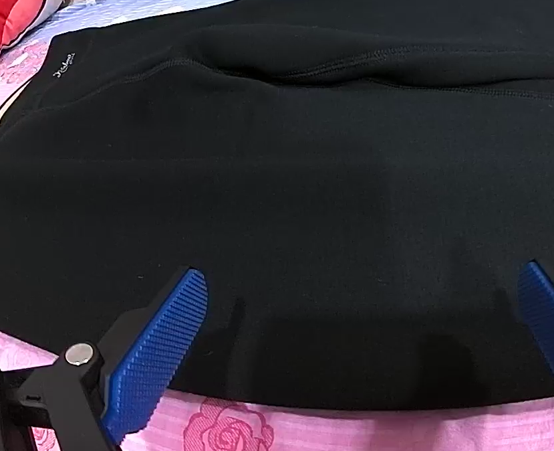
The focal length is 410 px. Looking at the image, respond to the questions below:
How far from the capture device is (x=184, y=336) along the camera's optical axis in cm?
11.2

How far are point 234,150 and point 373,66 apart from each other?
3.78 inches

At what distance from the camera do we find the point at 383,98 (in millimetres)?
217

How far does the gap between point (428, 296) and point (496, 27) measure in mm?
232

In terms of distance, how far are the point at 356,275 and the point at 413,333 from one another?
32 millimetres

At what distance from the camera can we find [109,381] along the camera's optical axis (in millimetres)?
76

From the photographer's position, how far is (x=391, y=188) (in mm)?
177

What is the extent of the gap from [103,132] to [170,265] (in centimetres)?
11.4

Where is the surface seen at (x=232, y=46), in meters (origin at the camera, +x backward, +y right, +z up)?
(-0.245, -0.032, 0.112)

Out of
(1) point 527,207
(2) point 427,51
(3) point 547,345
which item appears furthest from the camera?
(2) point 427,51

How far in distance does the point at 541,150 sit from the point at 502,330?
0.321 feet

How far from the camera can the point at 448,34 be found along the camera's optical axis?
0.254m

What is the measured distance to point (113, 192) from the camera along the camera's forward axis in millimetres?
210

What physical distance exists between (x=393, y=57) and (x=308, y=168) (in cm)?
9.0

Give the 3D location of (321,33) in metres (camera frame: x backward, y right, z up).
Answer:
(-0.233, 0.025, 0.118)

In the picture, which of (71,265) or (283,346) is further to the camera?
(71,265)

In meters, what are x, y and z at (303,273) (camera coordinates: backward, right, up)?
(-0.162, 0.010, -0.019)

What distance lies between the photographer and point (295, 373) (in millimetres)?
140

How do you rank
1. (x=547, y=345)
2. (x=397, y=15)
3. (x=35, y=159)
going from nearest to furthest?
(x=547, y=345)
(x=35, y=159)
(x=397, y=15)

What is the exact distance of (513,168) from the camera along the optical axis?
6.52 inches

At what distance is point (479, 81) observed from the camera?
0.210m

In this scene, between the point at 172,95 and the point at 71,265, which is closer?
the point at 71,265

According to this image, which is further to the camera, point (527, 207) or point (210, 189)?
point (210, 189)
